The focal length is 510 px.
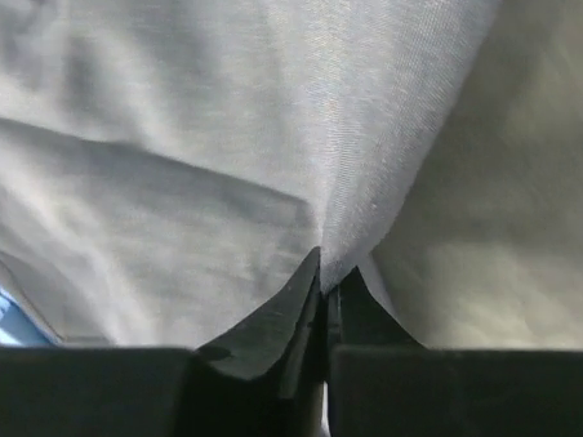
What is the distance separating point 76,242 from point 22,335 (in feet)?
1.185

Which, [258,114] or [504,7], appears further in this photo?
[258,114]

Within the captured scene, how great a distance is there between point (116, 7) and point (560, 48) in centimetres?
13.1

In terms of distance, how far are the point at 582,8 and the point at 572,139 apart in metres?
0.027

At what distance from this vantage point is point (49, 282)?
0.374 m

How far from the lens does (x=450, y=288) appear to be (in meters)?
0.151

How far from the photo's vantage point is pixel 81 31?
0.177 m

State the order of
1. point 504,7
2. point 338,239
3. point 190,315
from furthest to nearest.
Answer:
point 190,315, point 338,239, point 504,7

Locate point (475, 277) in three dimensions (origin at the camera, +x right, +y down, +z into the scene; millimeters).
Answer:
(53, 17, 141)

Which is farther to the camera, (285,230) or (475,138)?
(285,230)

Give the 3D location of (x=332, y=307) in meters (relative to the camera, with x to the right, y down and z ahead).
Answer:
(0.009, 0.018, 0.106)

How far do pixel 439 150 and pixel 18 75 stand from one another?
18.3cm

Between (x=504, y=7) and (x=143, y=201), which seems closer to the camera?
(x=504, y=7)

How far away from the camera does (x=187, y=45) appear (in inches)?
6.02

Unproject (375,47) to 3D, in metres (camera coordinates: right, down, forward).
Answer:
(0.019, -0.040, 0.114)

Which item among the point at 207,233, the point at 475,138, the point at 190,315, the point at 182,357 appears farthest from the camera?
the point at 190,315

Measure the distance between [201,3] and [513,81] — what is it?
8.7cm

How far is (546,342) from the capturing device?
0.457ft

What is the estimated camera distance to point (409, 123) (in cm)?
11.9

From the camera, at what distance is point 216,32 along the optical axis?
0.470ft

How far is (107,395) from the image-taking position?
3.4 cm

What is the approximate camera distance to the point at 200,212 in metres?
0.199

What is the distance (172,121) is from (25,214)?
0.604 ft
